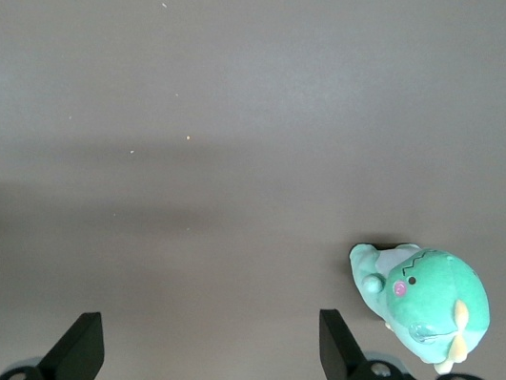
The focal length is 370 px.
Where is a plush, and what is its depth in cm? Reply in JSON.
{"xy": [429, 296], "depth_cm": 38.4}
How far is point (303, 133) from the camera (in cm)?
51.9
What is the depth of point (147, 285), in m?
0.566
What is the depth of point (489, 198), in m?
0.532
